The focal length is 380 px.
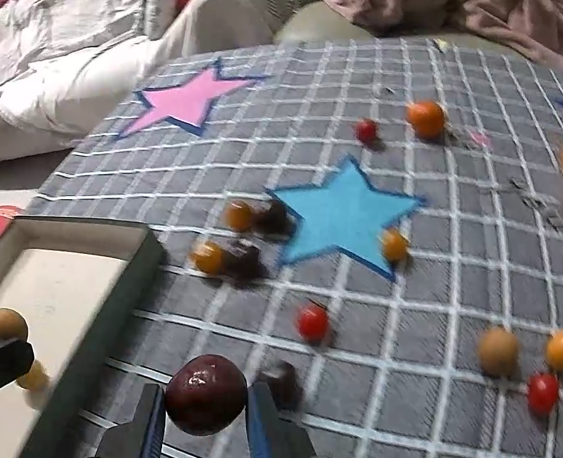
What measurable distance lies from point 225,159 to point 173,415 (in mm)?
301

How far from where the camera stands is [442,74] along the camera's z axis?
1.436 ft

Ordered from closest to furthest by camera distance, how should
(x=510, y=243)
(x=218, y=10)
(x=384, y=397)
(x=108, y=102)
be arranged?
(x=384, y=397), (x=510, y=243), (x=218, y=10), (x=108, y=102)

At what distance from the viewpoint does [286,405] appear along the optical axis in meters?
0.196

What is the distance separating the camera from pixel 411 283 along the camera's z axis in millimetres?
242

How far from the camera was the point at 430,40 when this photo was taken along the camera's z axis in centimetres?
49.4

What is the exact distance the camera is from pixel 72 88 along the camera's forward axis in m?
1.190

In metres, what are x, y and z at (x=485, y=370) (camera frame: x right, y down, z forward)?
(0.123, 0.073, 0.186)

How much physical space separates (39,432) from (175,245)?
0.598 feet

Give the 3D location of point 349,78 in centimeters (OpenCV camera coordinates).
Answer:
(9.3, -19.3, 45.6)

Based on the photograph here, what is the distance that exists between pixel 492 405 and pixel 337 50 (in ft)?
1.677

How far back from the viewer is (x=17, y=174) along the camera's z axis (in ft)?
5.993

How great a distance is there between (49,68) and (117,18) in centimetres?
39.0

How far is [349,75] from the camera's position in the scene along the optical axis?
1.525ft

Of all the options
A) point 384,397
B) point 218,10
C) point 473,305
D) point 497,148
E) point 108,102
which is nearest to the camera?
point 384,397

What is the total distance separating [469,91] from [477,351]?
0.336 m

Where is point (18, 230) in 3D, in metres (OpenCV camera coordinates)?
(-0.288, -0.010, 0.348)

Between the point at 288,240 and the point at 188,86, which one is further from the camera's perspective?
the point at 188,86

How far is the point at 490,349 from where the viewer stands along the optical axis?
182 millimetres

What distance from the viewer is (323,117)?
0.400 metres

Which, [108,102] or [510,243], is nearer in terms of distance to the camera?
[510,243]

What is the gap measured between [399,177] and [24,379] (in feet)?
1.112

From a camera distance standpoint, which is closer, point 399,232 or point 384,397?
point 384,397
